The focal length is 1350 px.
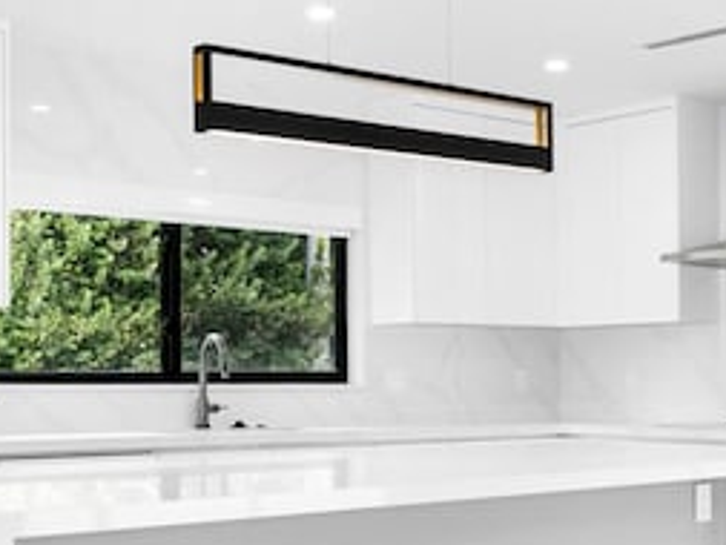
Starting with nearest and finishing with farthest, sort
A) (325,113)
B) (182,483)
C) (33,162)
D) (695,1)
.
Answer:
(182,483), (325,113), (695,1), (33,162)

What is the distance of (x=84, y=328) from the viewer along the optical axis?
19.4ft

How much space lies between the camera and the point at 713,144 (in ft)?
20.7

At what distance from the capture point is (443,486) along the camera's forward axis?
8.67 feet

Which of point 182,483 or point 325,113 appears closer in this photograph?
point 182,483

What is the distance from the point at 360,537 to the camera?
10.2ft

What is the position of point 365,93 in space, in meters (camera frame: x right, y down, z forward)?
(0.01, -0.44, 3.42)

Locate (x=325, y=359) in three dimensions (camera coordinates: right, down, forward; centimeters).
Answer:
(-18, 43, 663)

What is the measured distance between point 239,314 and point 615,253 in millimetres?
1820

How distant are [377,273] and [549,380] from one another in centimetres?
129

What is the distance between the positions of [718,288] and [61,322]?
9.93ft

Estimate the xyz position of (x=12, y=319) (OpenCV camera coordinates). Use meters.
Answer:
(-1.43, 0.20, 5.77)

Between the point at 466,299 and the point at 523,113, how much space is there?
291 centimetres

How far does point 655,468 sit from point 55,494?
4.57 ft

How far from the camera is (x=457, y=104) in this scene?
3.59 metres

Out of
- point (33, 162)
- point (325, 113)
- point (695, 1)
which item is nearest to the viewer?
point (325, 113)

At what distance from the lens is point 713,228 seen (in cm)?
633

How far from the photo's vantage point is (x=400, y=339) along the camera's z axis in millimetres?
6731

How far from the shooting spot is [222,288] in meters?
6.32

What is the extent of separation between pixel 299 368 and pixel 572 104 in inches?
71.5

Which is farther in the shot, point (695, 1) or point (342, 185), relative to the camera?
point (342, 185)

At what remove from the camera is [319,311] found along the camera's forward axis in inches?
262

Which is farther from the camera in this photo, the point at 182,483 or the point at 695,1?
the point at 695,1
